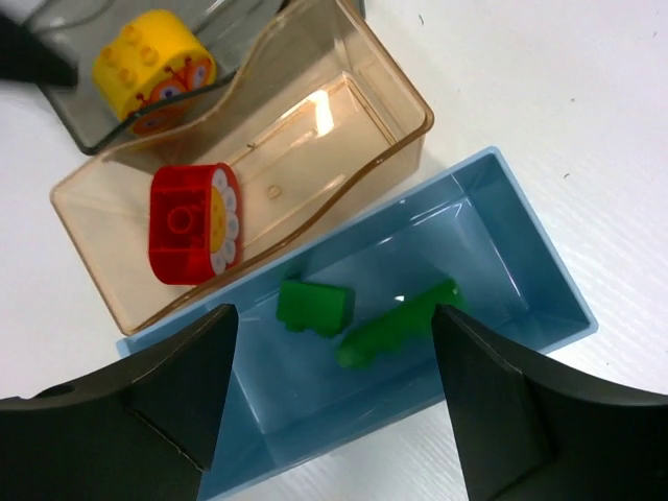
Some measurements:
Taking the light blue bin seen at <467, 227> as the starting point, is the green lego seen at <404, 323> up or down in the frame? down
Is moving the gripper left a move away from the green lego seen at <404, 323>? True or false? true
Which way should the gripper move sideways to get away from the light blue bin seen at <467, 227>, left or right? left
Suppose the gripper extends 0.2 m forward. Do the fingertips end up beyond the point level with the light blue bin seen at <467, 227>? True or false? true
